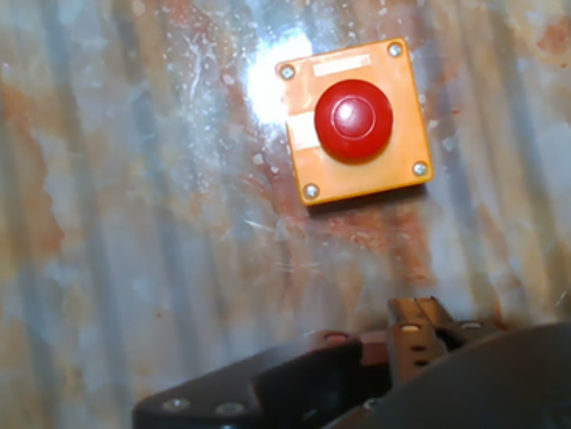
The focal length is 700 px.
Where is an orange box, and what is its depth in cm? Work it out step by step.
Position in the image: (334, 180)
Edge pixels: (338, 50), (368, 192)
Apparent size = √((368 − 338)² + (192 − 50)²) = 145 px
True size ≈ 7.7 cm
Depth = focal length × true size ÷ apparent size = 700 × 7.7 ÷ 145 = 37.2 cm
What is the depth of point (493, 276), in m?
0.429
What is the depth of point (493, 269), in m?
0.429
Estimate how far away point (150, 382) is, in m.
0.432
